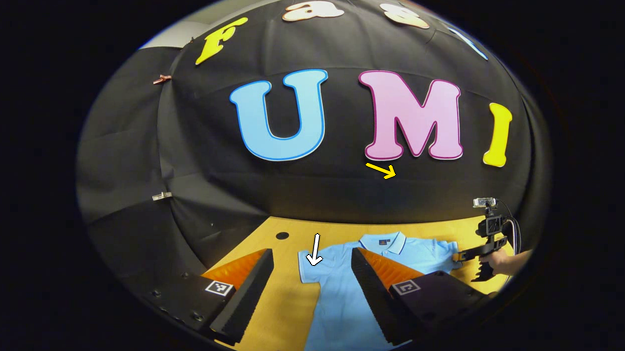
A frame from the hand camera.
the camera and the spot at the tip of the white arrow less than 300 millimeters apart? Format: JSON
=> {"estimate": false}
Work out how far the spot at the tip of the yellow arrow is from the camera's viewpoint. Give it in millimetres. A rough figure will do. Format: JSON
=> {"estimate_mm": 446}
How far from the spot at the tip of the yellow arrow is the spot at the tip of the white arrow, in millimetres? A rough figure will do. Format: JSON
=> {"estimate_mm": 389}
